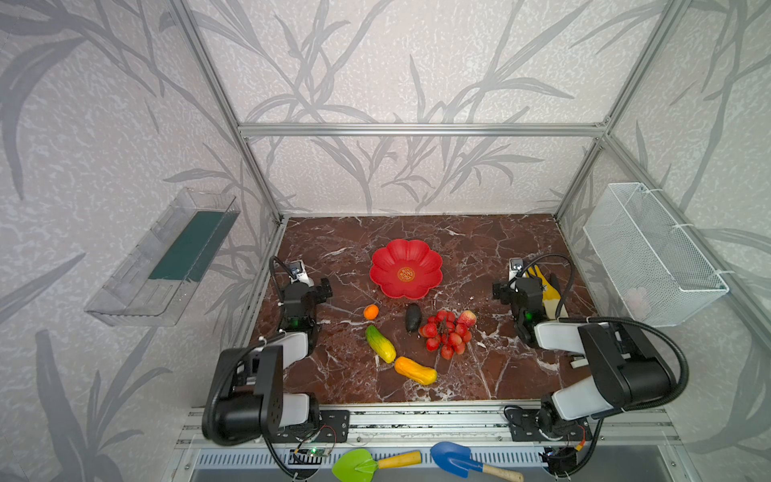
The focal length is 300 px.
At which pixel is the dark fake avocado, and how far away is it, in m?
(413, 312), 0.926 m
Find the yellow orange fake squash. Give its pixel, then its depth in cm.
(425, 375), 80.0 cm
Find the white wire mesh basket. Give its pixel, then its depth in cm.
(661, 271), 64.2 cm
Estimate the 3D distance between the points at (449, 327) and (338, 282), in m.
0.416
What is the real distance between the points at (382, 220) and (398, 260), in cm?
22.4
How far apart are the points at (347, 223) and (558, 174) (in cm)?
85.0
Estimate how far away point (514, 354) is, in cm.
88.0
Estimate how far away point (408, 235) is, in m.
1.179
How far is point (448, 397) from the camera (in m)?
0.806
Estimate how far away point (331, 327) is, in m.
0.932
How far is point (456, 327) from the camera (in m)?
0.863
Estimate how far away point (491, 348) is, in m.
0.889
